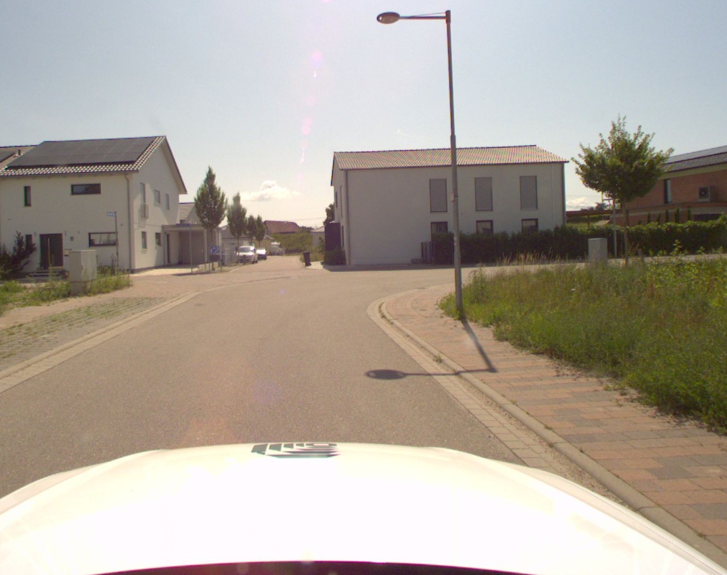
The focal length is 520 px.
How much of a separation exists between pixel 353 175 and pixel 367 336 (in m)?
24.9

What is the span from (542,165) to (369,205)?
11.2 meters

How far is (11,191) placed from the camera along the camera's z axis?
28.1 metres

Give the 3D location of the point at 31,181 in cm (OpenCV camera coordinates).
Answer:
(-1986, -617, 2823)

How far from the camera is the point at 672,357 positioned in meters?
5.17

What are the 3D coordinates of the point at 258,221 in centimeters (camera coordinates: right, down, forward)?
(-1568, -955, 7433)

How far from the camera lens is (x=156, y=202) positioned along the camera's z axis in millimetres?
33641

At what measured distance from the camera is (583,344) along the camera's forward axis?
6.82 meters

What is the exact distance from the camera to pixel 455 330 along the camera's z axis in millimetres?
9641

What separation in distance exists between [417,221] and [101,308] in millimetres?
23905

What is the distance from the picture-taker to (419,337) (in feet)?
29.5

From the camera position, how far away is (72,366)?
20.8ft

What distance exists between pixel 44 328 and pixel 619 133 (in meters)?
22.5

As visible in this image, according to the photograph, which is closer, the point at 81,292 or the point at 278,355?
the point at 278,355

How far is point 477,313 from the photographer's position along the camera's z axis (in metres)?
10.9

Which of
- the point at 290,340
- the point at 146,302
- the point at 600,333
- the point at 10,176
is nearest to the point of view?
the point at 600,333

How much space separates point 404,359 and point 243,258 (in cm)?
4330

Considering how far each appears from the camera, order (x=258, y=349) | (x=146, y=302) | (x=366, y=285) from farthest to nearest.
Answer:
(x=366, y=285), (x=146, y=302), (x=258, y=349)

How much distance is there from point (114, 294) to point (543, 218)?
27165 millimetres

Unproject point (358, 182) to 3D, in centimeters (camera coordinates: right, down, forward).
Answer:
(-50, -658, 3283)

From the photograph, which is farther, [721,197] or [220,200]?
[721,197]

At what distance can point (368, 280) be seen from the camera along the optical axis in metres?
22.5

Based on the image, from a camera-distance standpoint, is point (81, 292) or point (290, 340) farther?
point (81, 292)
